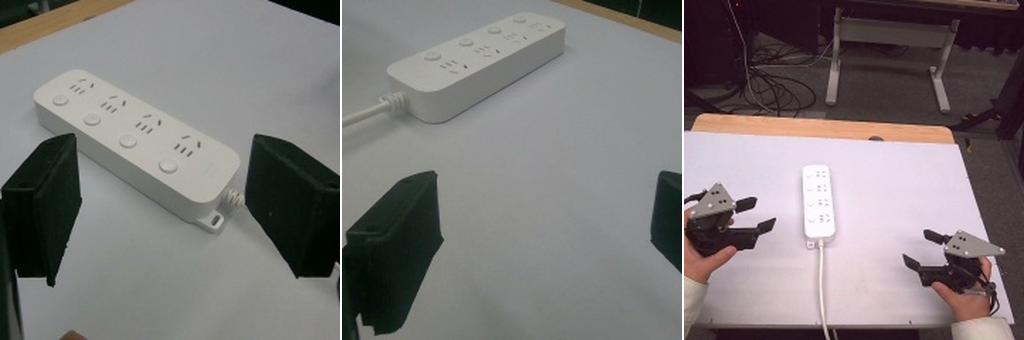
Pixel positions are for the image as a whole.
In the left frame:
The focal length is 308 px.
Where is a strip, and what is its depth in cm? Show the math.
Location: (136, 133)
Edges: (121, 178), (160, 110)
Size in the image = √((160 − 121)² + (178 − 110)²) = 78 px
Real size ≈ 7.4 cm
Distance from the camera = focal length × real size / size in the image = 308 × 7.4 / 78 = 29.2 cm
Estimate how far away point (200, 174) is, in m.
0.24
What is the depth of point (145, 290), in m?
0.22
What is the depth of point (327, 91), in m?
0.37
